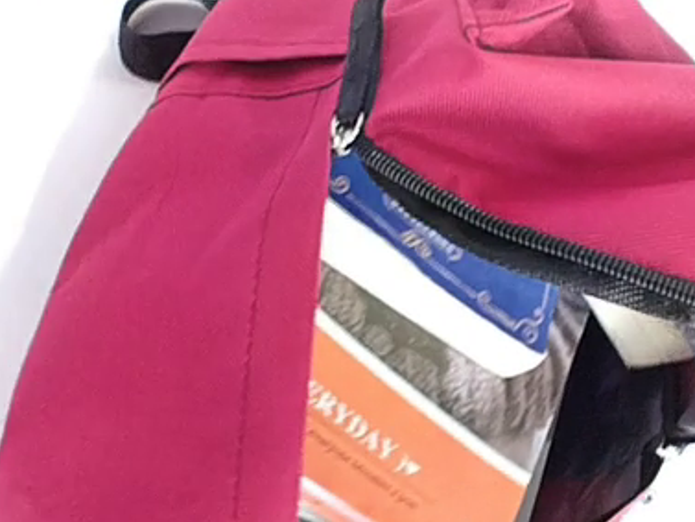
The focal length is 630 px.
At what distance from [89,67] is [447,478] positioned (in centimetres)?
23.6

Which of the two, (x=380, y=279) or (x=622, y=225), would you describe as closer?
(x=622, y=225)

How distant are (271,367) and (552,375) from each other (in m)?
0.147

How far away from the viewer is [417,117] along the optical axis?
0.171m

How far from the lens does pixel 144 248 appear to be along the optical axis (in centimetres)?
19.4

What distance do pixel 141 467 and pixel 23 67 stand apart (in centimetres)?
18.5

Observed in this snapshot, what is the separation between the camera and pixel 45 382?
185 mm

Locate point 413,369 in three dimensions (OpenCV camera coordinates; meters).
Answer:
(0.025, 0.041, 0.233)

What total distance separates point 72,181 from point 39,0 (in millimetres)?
89

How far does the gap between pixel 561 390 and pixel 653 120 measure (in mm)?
142

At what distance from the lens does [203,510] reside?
6.18 inches

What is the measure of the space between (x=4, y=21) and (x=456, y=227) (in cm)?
22.4

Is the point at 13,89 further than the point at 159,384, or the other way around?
the point at 13,89

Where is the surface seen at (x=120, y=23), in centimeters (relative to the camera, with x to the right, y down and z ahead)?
(-10.9, -11.3, 27.4)

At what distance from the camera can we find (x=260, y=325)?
0.170 metres

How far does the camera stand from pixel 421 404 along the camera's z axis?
23.0 centimetres

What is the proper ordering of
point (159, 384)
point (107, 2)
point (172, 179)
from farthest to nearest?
point (107, 2), point (172, 179), point (159, 384)

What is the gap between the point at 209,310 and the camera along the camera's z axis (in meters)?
0.178

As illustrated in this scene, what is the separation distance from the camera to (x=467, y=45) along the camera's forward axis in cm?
17.4

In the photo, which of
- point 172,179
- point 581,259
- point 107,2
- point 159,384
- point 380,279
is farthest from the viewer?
point 107,2

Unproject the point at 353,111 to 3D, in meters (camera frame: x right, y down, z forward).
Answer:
(0.001, -0.043, 0.177)

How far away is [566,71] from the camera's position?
167 millimetres
